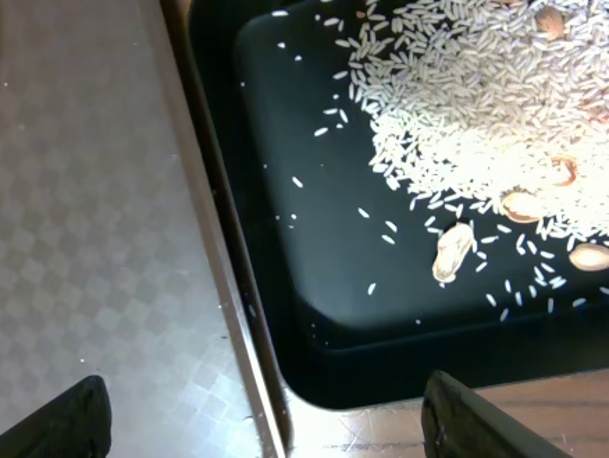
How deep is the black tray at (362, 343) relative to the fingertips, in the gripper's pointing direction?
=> 11.4 cm
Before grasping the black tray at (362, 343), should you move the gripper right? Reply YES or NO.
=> YES
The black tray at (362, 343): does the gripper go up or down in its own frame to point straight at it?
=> down
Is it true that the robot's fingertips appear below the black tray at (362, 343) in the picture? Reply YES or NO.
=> YES
